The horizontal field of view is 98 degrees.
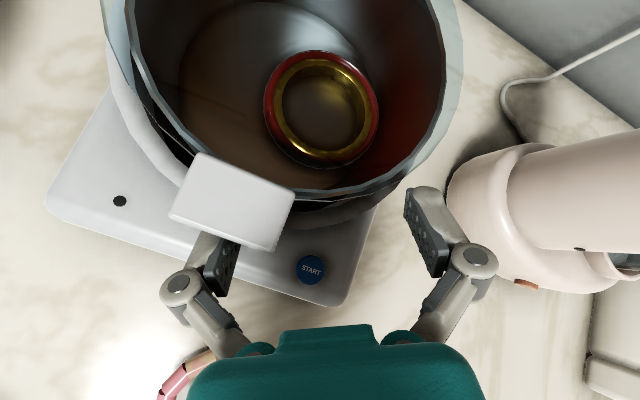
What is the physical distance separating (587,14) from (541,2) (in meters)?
0.045

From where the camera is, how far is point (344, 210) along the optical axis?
0.145 meters

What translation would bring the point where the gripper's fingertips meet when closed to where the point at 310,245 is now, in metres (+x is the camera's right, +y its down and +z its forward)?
(-0.007, 0.025, 0.054)

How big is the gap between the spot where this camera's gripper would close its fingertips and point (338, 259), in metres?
0.069

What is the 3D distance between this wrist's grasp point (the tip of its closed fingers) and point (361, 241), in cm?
7.5

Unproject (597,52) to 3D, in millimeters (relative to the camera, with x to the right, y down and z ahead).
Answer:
(287, -153, 288)

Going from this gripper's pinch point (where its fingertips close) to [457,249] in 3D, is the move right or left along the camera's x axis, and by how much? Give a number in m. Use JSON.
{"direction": "right", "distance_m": 0.042}

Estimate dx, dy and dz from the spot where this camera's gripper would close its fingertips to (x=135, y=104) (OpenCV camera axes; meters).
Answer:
(-0.081, -0.045, 0.000)

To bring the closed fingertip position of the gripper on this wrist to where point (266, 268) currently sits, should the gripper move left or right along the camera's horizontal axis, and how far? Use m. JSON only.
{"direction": "left", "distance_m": 0.032}

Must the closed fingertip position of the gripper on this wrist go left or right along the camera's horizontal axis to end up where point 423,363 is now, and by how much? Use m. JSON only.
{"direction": "right", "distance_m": 0.019}

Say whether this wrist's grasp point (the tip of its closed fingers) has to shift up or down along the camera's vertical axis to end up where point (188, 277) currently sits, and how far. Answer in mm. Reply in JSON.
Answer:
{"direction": "down", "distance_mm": 21}

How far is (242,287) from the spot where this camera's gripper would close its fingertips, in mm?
121

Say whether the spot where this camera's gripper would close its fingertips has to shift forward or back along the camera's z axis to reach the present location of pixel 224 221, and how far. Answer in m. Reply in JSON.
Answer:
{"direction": "back", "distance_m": 0.029}

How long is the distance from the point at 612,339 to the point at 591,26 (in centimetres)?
32.8

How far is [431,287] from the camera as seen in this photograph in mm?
257

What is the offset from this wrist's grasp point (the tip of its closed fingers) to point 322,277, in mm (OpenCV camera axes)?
(1, 44, 50)

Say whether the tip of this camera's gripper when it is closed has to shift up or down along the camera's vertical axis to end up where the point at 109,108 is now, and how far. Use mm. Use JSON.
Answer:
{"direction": "up", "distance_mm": 53}

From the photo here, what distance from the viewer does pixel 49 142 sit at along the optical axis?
0.587ft

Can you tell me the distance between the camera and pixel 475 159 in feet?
0.854

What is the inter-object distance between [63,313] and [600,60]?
0.549 meters
